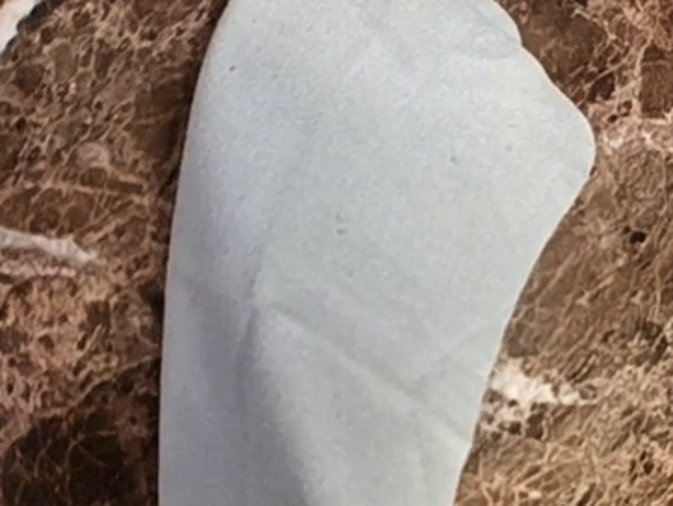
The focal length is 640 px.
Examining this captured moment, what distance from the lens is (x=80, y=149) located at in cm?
10.0

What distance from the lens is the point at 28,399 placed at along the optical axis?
0.339 ft

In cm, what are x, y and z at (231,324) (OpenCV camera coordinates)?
(-1.7, 1.2, 10.4)

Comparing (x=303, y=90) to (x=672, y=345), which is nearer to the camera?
(x=303, y=90)

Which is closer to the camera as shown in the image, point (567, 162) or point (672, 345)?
point (567, 162)

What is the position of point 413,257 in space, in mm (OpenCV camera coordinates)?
(14, 1, 118)

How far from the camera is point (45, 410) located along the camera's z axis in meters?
0.105

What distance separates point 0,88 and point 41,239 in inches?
1.03

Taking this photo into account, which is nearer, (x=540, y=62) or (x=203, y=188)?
(x=203, y=188)

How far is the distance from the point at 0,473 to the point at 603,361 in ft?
0.441

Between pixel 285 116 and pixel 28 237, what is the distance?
0.048 m

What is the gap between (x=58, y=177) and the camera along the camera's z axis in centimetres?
9.9

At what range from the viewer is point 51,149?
0.098m

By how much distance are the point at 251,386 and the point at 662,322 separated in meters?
0.107

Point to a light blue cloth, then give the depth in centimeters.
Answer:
[361,278], 11.4 centimeters

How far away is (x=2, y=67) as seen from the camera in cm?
9.3

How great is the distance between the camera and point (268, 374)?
0.341ft

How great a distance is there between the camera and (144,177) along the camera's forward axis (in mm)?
104
